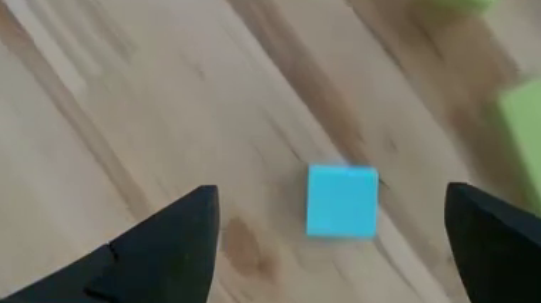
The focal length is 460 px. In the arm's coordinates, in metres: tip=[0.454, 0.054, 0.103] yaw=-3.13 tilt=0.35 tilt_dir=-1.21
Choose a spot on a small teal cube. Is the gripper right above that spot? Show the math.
Small teal cube: pixel (340, 204)
Spot straight below the gripper: (345, 156)
Error right in the picture ≈ -0.001 m
Error up in the picture ≈ -0.020 m
Picture right, in the arm's axes = (cos(yaw), sin(yaw)) = (cos(-3.13), sin(-3.13)) = (-1.000, -0.012)
Picture up, in the arm's axes = (-sin(yaw), cos(yaw)) = (0.012, -1.000)
Move = error right · picture right + error up · picture up = -0.001 · (-1.000, -0.012) + (-0.020) · (0.012, -1.000) = (0.001, 0.020) m
Goal = tip + move = (0.454, 0.054) + (0.001, 0.020) = (0.455, 0.074) m
Length of the move = √(0.001² + 0.020²) = 0.02002 m
Lined up (within 0.02 m)? 0.02002 ≥ 0.02, so no
